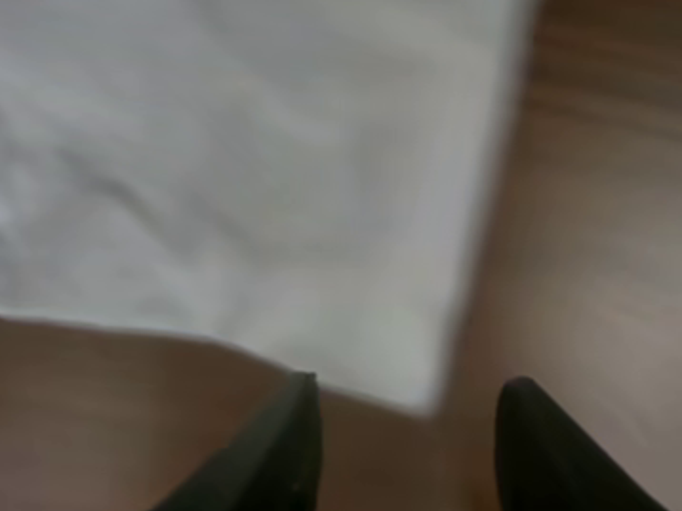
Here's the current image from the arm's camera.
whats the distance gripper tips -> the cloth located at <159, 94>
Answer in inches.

6.0

